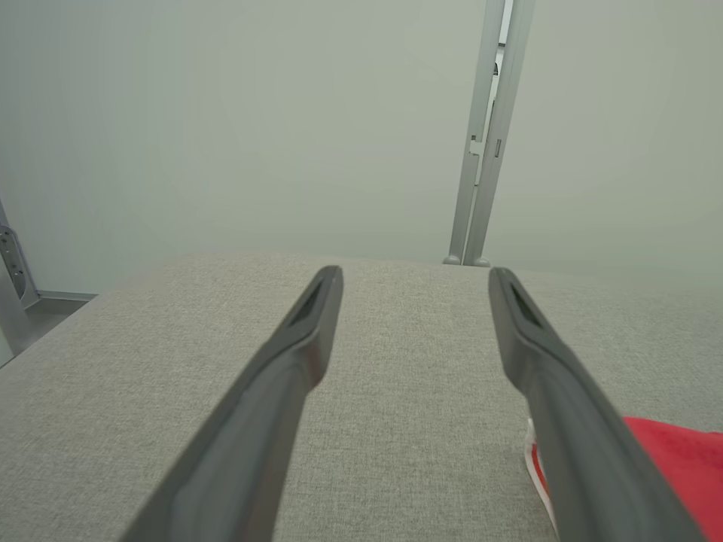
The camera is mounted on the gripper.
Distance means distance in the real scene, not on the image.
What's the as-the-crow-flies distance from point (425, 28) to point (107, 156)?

about 675 millimetres

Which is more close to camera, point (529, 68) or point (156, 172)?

point (529, 68)

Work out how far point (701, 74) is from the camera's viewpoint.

about 599 millimetres

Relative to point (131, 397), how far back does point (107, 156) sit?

about 497 millimetres

